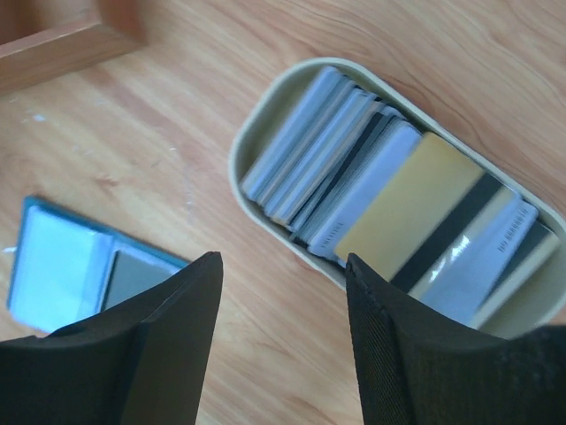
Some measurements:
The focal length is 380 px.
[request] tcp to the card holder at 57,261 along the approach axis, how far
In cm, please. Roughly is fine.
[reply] 8 centimeters
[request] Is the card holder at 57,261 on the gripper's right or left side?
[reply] left
